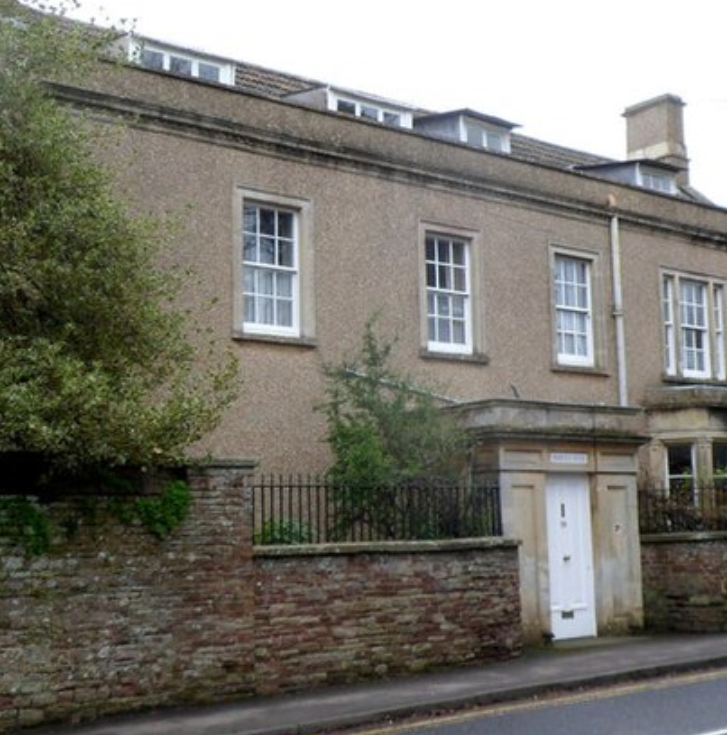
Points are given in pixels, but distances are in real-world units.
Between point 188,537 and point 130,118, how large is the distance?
7.15 m

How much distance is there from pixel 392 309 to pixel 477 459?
361cm

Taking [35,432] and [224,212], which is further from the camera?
[224,212]

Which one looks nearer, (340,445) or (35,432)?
(35,432)

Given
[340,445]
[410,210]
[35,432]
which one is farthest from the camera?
[410,210]

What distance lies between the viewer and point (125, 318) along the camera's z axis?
12.3 m

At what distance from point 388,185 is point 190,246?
431 cm

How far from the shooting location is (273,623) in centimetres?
1304

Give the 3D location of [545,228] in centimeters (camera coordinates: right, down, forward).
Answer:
(353, -269, 2237)

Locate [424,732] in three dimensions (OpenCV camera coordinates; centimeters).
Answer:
(58, 343, 1087)

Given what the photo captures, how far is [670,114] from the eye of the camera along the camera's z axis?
101ft

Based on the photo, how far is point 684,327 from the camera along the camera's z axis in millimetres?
24695

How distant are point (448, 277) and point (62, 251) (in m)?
10.2

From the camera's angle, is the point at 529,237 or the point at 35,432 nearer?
the point at 35,432

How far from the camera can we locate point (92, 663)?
38.3ft

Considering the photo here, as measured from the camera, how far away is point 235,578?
12.8 meters

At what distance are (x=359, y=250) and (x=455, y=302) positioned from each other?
2.43 meters

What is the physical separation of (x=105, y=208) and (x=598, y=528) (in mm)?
9740

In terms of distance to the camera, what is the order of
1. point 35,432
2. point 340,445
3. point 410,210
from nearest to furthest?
point 35,432 → point 340,445 → point 410,210

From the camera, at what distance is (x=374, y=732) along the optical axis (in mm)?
10945

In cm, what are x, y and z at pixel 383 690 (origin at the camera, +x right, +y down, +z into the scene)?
(22, 361, 1290)

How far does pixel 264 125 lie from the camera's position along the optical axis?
18.6 metres

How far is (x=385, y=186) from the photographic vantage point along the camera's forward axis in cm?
2004
